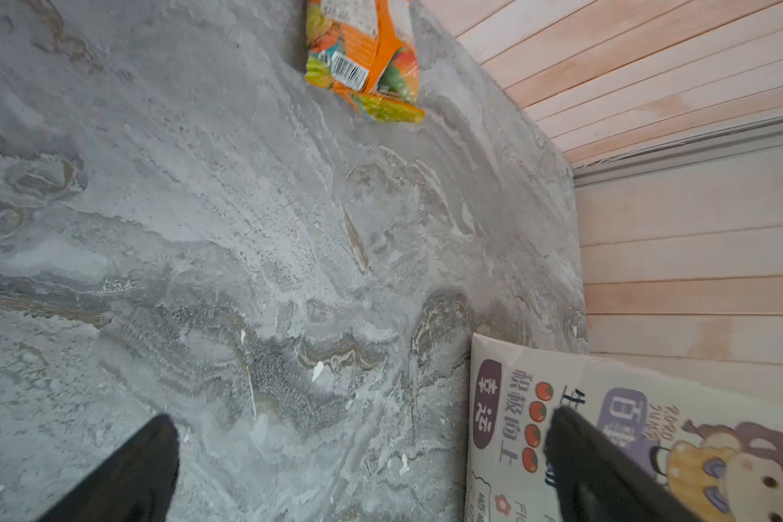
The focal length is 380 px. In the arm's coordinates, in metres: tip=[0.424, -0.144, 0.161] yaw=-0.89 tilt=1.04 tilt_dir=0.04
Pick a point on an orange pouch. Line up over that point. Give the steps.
Orange pouch: at (359, 32)
Going straight down, the gripper lands at: (161, 381)
Gap right in the picture: about 0.092 m
Gap up in the picture: about 0.224 m
Picture right, in the arm's axes = (cos(yaw), sin(yaw)) = (cos(-0.89), sin(-0.89)) = (0.629, -0.777)
Picture up, in the arm's axes = (-sin(yaw), cos(yaw)) = (0.777, 0.629)
Move = gap right * picture right + gap up * picture up = 0.092 * (0.629, -0.777) + 0.224 * (0.777, 0.629) = (0.232, 0.069) m
Goal = tip + move = (0.424, -0.144) + (0.232, 0.069) = (0.656, -0.075) m
Length of the move = sqrt(0.232^2 + 0.069^2) = 0.242 m
Lined up already (within 0.02 m)? 0.242 >= 0.02, so no
